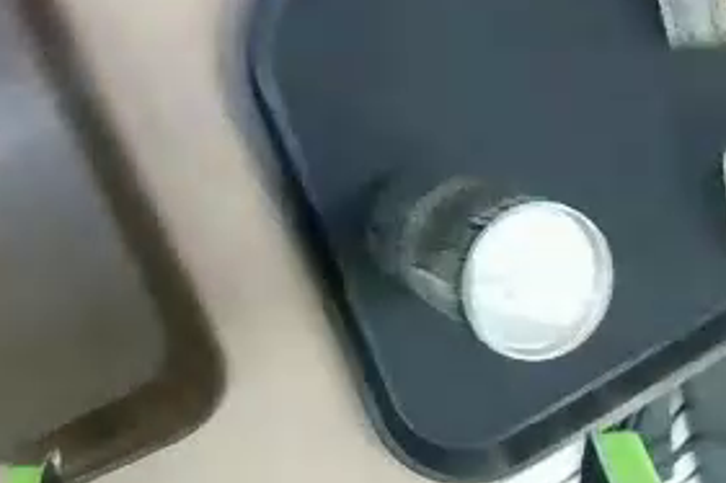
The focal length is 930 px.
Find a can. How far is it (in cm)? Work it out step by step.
Pixel: (520, 267)
Edges: (470, 327), (508, 193)
Apparent span = √((508 - 470)² + (327 - 193)²) = 139 px
Physical span ≈ 4.5 cm
Depth = focal length · physical span / apparent span = 930 · 4.5 / 139 = 30.1 cm
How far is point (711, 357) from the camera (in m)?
0.462
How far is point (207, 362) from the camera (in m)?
0.376
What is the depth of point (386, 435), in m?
0.412
